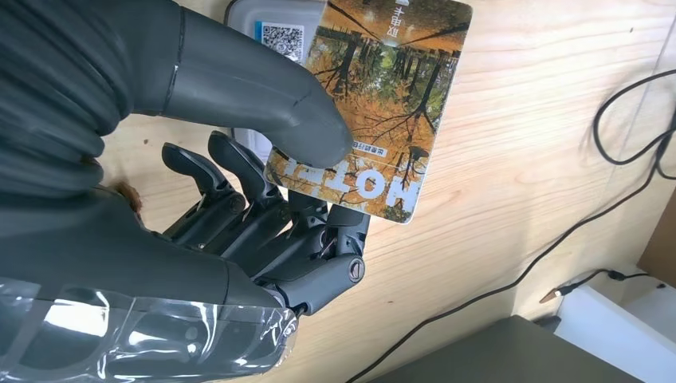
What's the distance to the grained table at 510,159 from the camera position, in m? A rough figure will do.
around 0.34 metres
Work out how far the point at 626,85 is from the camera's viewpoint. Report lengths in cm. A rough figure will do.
around 36 centimetres
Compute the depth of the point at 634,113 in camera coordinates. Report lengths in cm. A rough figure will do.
around 38 centimetres
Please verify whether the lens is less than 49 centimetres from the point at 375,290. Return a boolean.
true
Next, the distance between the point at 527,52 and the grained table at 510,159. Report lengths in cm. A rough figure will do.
around 10 centimetres
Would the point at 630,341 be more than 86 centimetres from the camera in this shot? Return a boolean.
false
